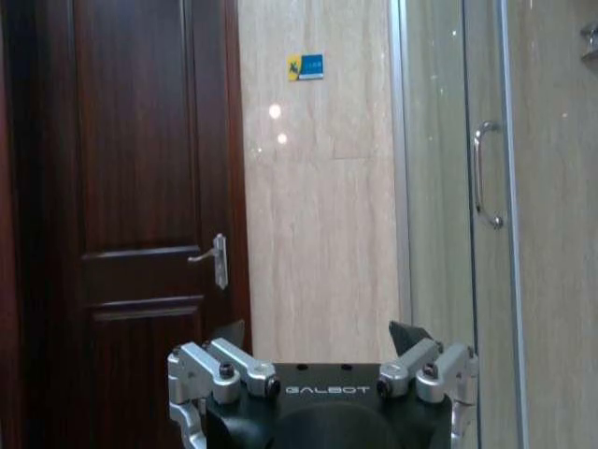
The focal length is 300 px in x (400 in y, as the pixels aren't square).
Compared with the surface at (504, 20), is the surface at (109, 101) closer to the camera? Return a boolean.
false

